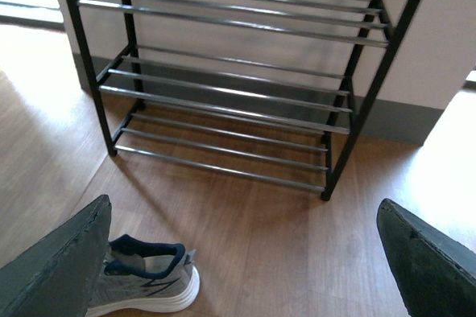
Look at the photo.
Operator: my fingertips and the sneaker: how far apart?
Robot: approximately 416 millimeters
